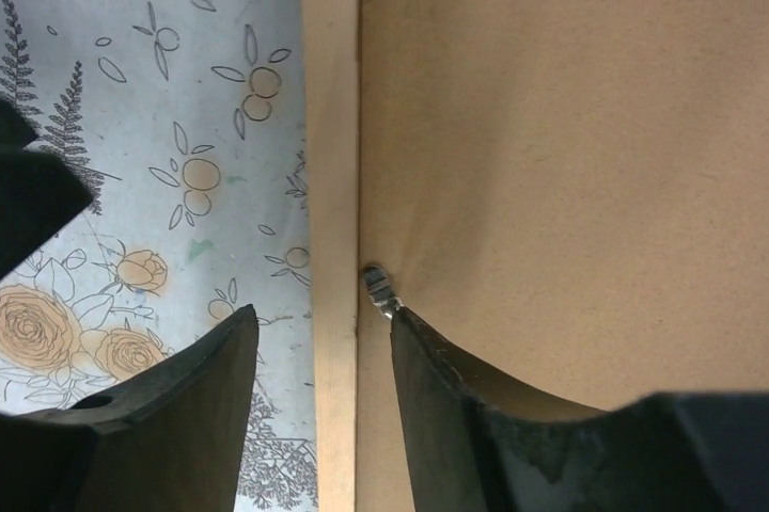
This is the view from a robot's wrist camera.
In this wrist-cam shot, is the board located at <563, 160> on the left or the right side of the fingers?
right
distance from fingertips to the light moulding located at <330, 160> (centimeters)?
5 centimeters
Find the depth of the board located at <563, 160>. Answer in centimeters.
14 centimeters
